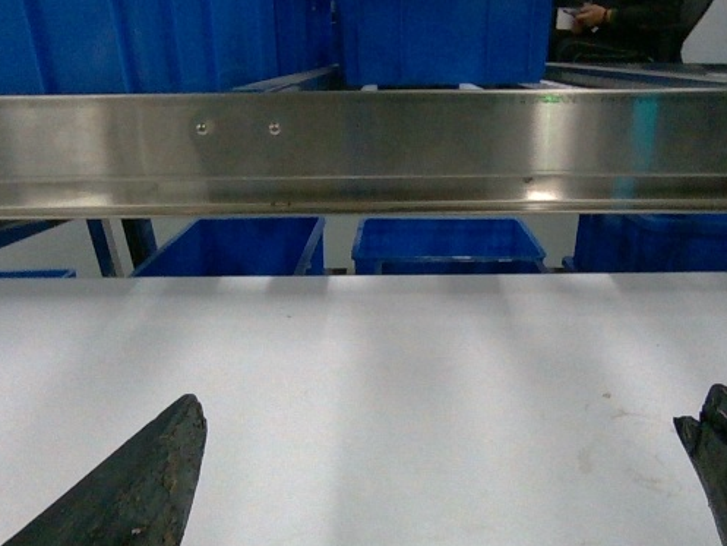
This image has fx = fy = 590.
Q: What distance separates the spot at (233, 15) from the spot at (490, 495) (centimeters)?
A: I get 55.7 cm.
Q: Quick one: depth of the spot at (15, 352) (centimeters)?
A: The spot at (15, 352) sits about 48.6 cm away.
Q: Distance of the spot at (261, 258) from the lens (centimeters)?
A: Somewhere near 151.4 cm.
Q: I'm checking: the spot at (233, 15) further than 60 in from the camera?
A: no
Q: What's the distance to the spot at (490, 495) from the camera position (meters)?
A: Around 0.339 m.
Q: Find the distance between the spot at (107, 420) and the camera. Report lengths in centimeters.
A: I'd estimate 41.1 cm.
